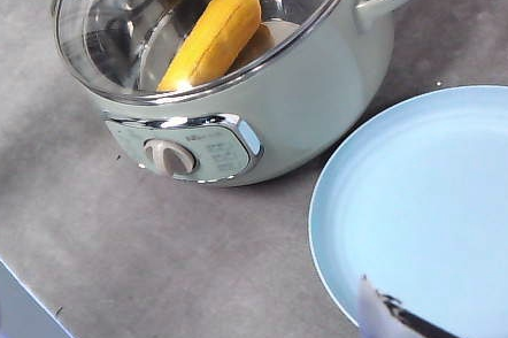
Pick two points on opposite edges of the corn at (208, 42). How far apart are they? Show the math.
Real size: about 4.0 cm
Opposite edges: (192, 31), (234, 59)
Size in pixels = sqrt((234 - 192)^2 + (59 - 31)^2) = 50 px
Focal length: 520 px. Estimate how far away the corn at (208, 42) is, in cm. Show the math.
Depth = focal length * real size / size in pixels = 520 * 4.0 / 50 = 41.6 cm
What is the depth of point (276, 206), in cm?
42.3
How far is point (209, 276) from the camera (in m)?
0.419
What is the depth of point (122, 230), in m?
0.478
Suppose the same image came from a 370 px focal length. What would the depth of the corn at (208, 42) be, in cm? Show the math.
Depth = focal length * real size / size in pixels = 370 * 4.0 / 50 = 29.6 cm
